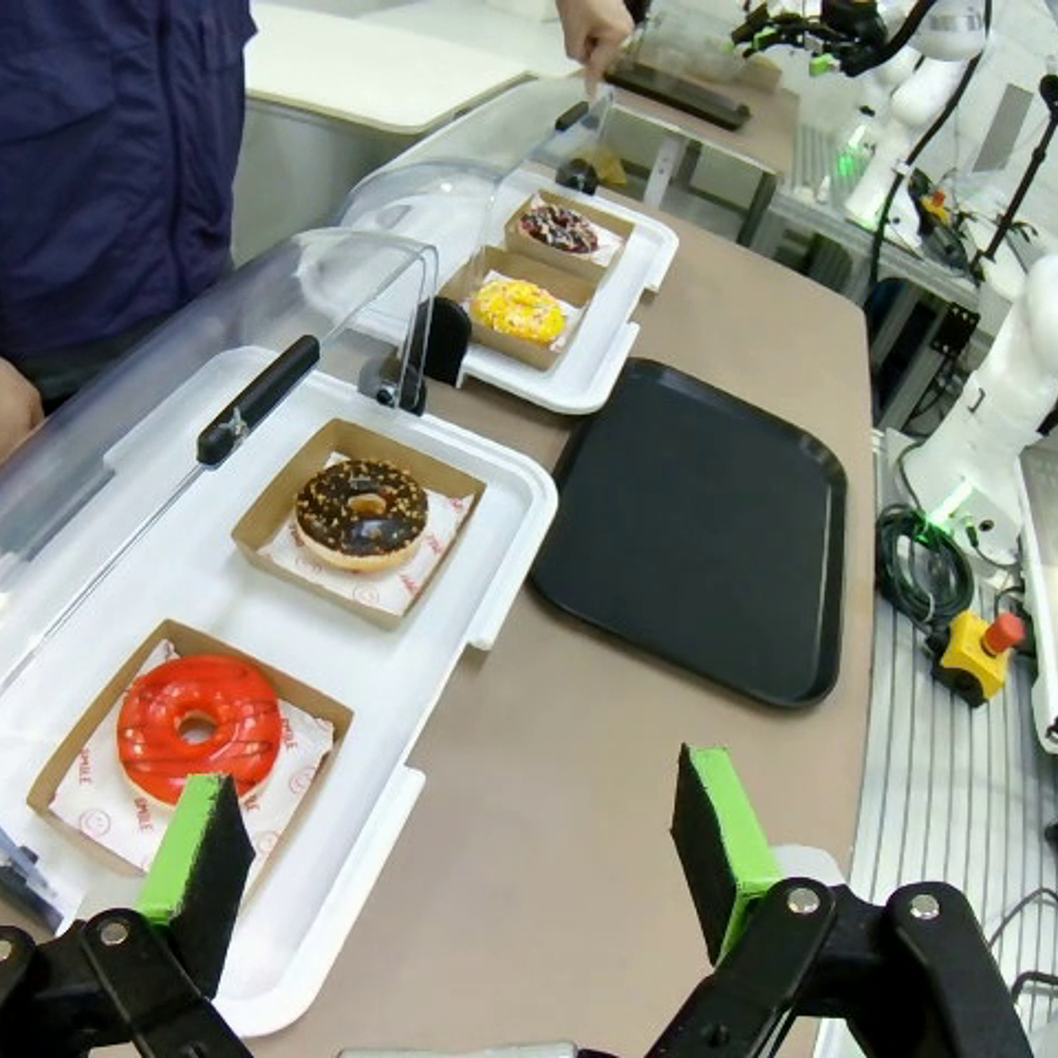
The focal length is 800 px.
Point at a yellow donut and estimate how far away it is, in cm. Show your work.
Pixel: (514, 307)
Endpoints: (477, 295), (565, 324)
Size in pixels = √((565 - 477)² + (324 - 295)²) = 93 px
Physical size ≈ 8.9 cm
Depth = focal length × physical size / size in pixels = 800 × 8.9 / 93 = 76.6 cm
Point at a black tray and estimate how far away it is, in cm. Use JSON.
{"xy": [695, 541], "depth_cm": 62.4}
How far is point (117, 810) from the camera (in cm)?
40.8
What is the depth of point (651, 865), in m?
0.441
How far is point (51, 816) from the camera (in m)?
0.389
